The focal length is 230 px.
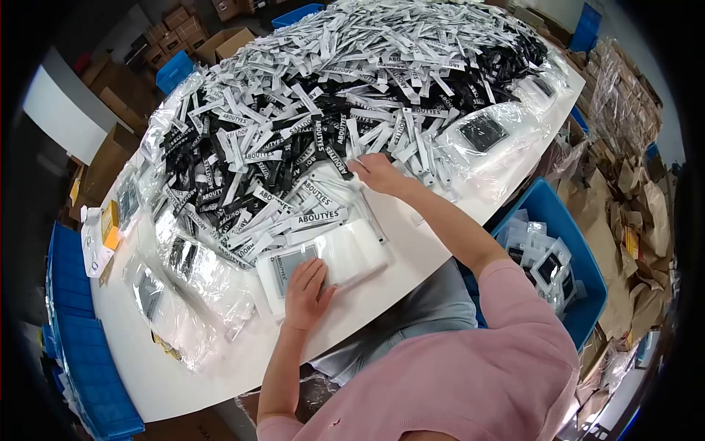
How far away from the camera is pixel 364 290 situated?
414 mm

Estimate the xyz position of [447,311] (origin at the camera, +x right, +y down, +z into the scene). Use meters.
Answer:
(0.247, 0.230, 0.495)

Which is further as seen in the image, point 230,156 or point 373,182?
point 230,156

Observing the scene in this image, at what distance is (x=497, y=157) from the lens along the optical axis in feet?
1.335

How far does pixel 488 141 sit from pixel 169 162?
0.825 meters

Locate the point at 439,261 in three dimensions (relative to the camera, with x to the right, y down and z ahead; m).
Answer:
(0.184, 0.085, 0.426)

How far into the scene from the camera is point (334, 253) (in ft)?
1.375

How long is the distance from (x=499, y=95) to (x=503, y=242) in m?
0.487

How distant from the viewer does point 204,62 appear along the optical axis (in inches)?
64.36

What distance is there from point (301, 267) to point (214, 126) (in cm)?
48.9

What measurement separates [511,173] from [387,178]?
319mm

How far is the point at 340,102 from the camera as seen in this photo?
538mm

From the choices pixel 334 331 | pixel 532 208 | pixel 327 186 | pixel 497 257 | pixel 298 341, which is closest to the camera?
pixel 497 257

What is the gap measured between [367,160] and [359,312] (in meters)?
0.291

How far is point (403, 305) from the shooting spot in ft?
1.826

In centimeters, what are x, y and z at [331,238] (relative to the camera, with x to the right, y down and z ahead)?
(-3.4, 3.7, 43.3)

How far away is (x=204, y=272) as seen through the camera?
0.422m

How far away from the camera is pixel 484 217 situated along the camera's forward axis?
1.411 ft

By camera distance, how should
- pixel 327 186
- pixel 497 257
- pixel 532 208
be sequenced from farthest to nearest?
pixel 532 208 > pixel 327 186 > pixel 497 257

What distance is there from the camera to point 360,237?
1.403ft

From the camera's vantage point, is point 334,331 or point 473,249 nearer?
point 473,249

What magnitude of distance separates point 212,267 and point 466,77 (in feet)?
2.541
